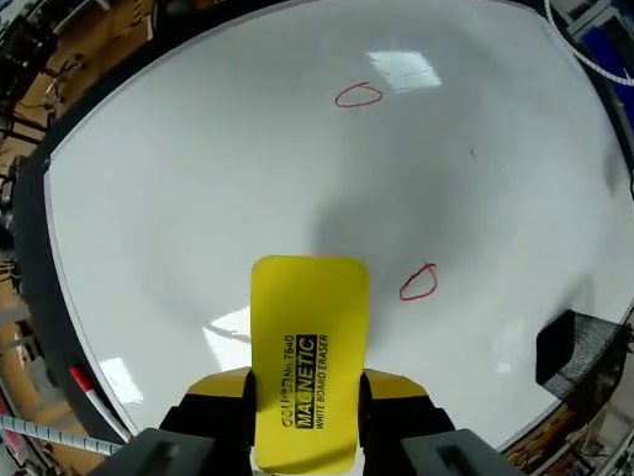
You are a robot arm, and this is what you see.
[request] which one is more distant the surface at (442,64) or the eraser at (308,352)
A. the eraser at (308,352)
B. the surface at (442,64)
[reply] B. the surface at (442,64)
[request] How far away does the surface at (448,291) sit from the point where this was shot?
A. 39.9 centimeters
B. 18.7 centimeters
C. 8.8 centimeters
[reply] B. 18.7 centimeters
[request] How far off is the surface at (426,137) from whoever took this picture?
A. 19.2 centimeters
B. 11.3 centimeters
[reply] A. 19.2 centimeters
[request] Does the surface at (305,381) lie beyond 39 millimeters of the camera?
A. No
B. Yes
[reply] B. Yes
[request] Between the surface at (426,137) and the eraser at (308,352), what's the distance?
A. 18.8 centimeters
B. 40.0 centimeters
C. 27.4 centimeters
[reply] A. 18.8 centimeters
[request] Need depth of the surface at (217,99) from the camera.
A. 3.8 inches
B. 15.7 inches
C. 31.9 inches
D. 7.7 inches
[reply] D. 7.7 inches
